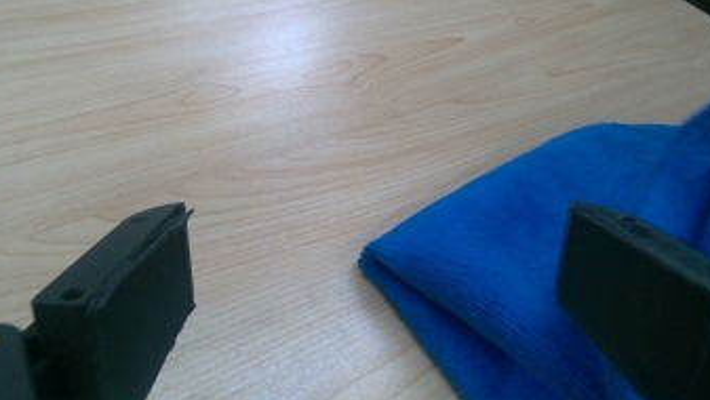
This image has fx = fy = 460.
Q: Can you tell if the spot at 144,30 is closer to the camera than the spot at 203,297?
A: nope
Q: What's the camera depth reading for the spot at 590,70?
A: 34.1 centimeters
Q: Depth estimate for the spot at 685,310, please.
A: 6.6 centimeters
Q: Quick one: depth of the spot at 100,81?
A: 21.4 centimeters
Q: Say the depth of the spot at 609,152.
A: 22.9 centimeters
